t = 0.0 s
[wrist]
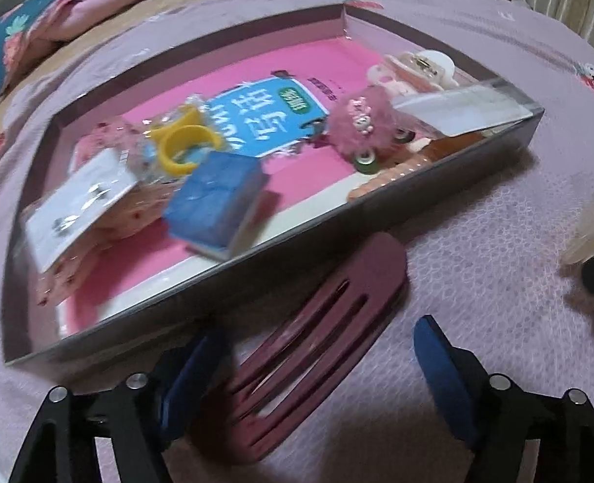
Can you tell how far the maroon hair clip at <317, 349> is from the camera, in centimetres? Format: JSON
{"value_cm": 10.4}
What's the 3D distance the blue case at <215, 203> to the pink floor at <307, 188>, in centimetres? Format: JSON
{"value_cm": 5.0}
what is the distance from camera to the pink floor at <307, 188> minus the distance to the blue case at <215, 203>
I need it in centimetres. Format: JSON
{"value_cm": 3.1}
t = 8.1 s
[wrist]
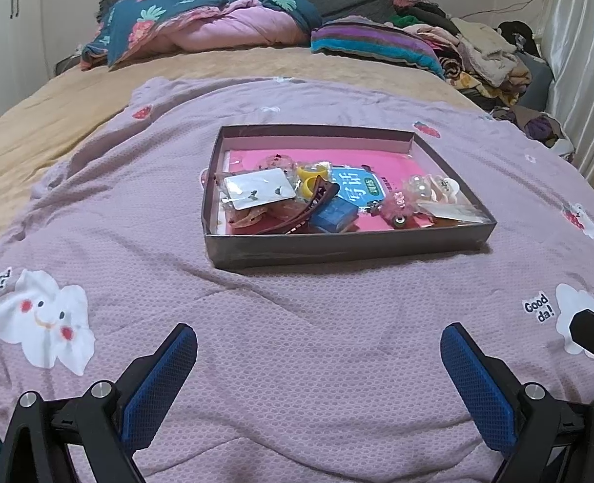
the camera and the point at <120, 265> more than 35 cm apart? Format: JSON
{"value": false}
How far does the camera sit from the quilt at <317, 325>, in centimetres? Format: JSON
{"value_cm": 22.7}
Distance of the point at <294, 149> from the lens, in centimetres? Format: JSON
{"value_cm": 42.4}
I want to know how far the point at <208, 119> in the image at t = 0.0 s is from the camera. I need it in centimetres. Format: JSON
{"value_cm": 18.1}
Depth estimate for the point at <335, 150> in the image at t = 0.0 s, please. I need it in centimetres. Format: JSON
{"value_cm": 15.7}
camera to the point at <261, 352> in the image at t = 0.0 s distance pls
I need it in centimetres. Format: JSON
{"value_cm": 10.9}
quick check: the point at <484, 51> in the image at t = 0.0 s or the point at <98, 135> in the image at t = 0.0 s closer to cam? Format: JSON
{"value": "point at <98, 135> in the image at t = 0.0 s"}
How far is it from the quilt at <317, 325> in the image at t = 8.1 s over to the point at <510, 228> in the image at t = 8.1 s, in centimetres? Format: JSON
{"value_cm": 30.2}
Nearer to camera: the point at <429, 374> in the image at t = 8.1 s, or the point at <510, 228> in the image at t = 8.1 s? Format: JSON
{"value": "point at <429, 374> in the image at t = 8.1 s"}
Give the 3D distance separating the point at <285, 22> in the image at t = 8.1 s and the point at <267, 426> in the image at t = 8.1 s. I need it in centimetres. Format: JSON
{"value_cm": 141.8}
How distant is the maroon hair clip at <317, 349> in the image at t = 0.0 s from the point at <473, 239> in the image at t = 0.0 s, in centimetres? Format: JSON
{"value_cm": 8.7}
